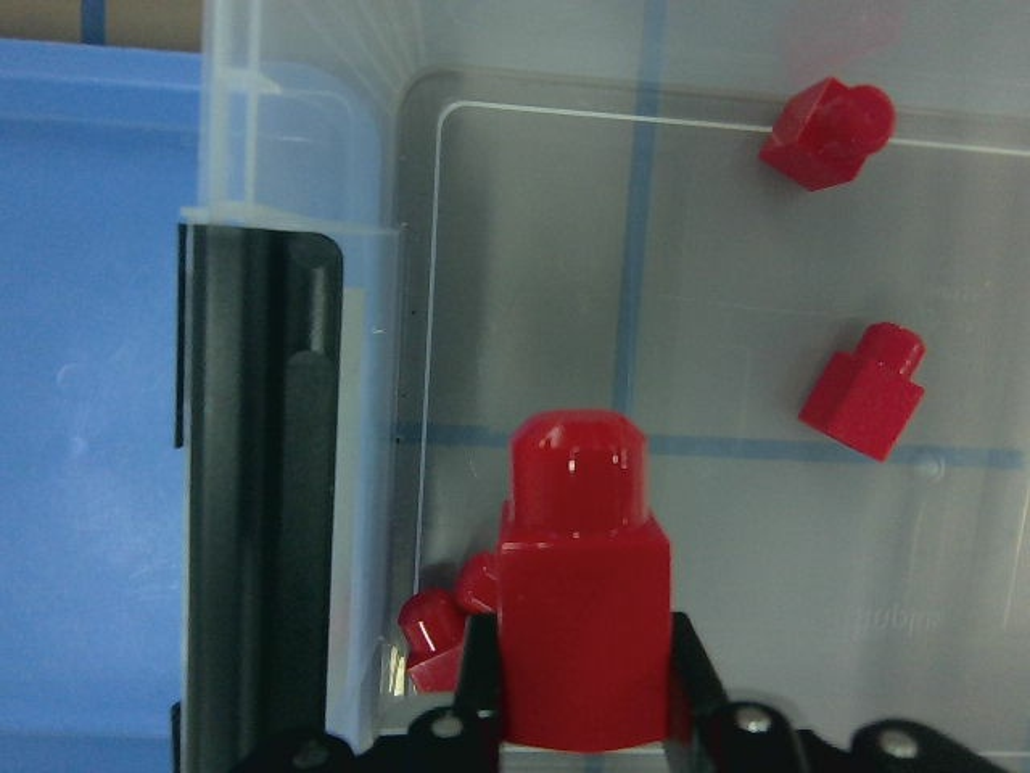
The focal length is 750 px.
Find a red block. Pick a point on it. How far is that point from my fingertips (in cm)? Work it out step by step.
Where the fingertips would meet: pixel (577, 657), depth ≈ 16.0 cm
Red block: pixel (863, 401), depth ≈ 32.3 cm
Ahead = object depth − fingertip depth = 32.3 − 16.0 = 16.3 cm
Right of the fingertips ≈ 13.7 cm
Down from the fingertips ≈ -5.2 cm
Total distance = √(ahead² + right² + down²) = √(16.3² + 13.7² + (-5.2)²) = 21.9 cm
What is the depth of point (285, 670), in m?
0.187
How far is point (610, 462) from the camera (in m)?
0.143
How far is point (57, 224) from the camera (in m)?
0.321
